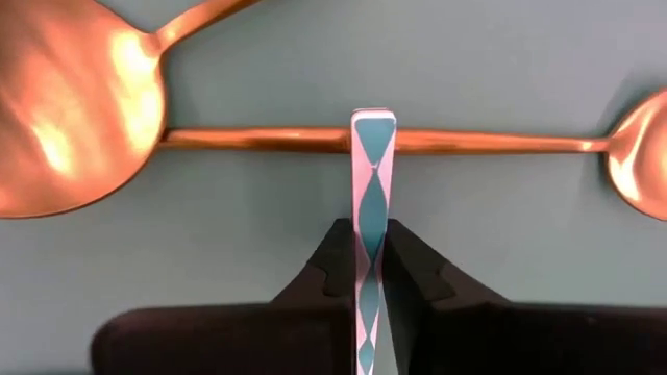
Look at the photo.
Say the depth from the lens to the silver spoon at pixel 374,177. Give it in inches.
3.5 in
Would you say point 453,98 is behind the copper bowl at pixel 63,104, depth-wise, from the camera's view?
Yes
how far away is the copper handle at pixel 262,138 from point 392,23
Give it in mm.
47 mm
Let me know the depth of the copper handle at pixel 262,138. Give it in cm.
9.1 cm
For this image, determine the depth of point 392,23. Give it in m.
0.090 m
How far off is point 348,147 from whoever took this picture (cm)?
9.4 cm
